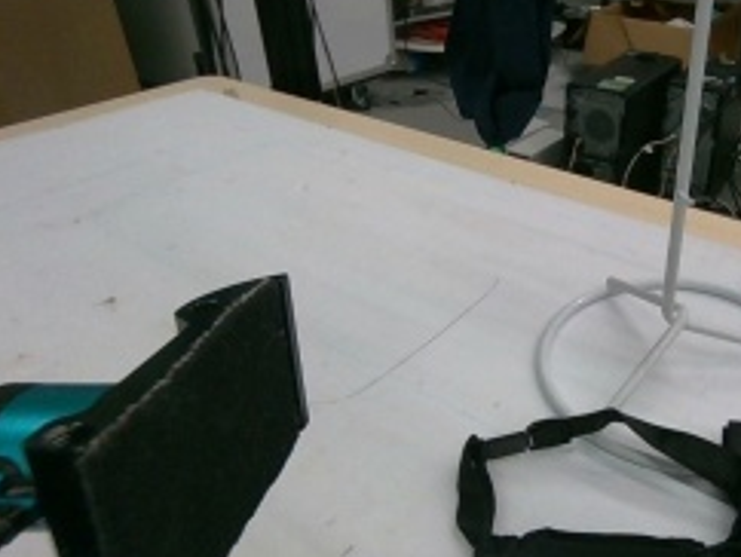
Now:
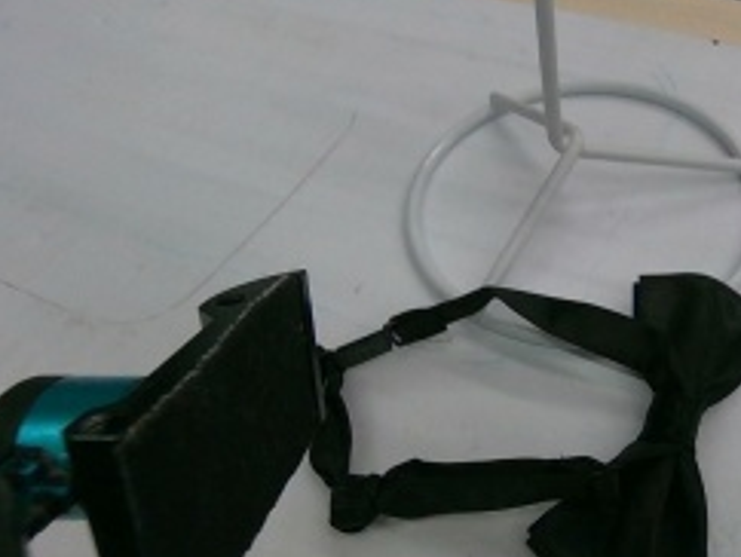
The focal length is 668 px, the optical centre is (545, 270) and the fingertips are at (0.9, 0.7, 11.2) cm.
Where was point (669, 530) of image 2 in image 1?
out of view
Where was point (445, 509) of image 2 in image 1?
out of view
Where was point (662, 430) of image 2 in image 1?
out of view
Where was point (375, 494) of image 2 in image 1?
[513, 550]
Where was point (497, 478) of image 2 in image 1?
[614, 549]
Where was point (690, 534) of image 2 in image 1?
out of view
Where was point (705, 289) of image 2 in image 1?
out of view
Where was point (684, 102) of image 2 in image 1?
out of view
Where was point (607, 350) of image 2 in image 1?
[702, 470]
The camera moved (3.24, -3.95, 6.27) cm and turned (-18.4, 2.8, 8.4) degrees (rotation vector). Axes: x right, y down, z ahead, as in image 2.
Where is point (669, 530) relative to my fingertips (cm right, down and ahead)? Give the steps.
Match in image 1: out of view, so can't triangulate
Depth by eye: about 17.1 cm
Right of the camera = (x - centre x) * depth / focal length = (669 - 545) * 17.1 / 668 = 3.2 cm
Down from the camera = (y - centre y) * depth / focal length = (530 - 270) * 17.1 / 668 = 6.7 cm
From the fingertips = (right, down, depth) - fingertips = (3.2, 6.7, 17.1) - (0.9, 0.7, 11.2) = (2.3, 6.0, 5.9) cm
Is that point where the fingertips would close? no
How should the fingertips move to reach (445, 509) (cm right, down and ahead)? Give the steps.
Match in image 1: out of view, so can't triangulate
Depth by eye: about 17.8 cm
Right of the camera = (x - centre x) * depth / focal length = (445 - 545) * 17.8 / 668 = -2.7 cm
Down from the camera = (y - centre y) * depth / focal length = (509 - 270) * 17.8 / 668 = 6.4 cm
From the fingertips = (right, down, depth) - fingertips = (-2.7, 6.4, 17.8) - (0.9, 0.7, 11.2) = (-3.6, 5.7, 6.6) cm
Is that point where the fingertips would close? no
